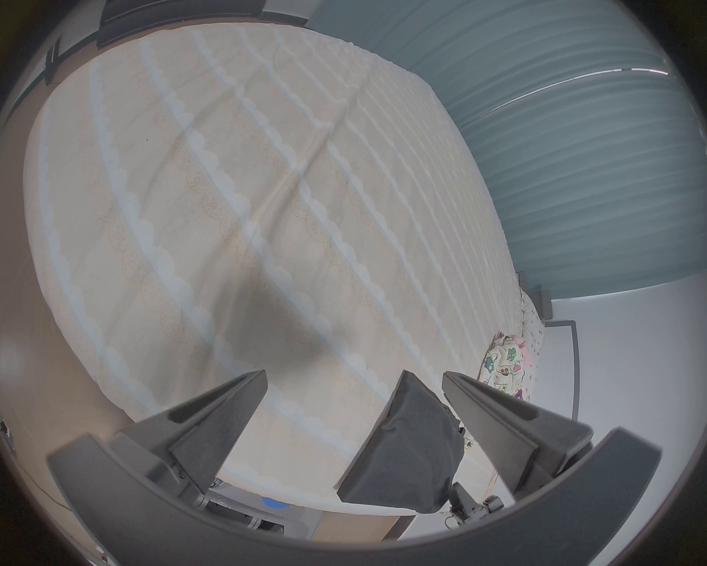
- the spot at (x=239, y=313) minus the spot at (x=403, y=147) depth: -7.5 inches.
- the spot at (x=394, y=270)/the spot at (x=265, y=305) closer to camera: The spot at (x=265, y=305).
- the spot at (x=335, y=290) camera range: 7.5 inches.
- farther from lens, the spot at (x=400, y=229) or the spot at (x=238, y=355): The spot at (x=400, y=229).
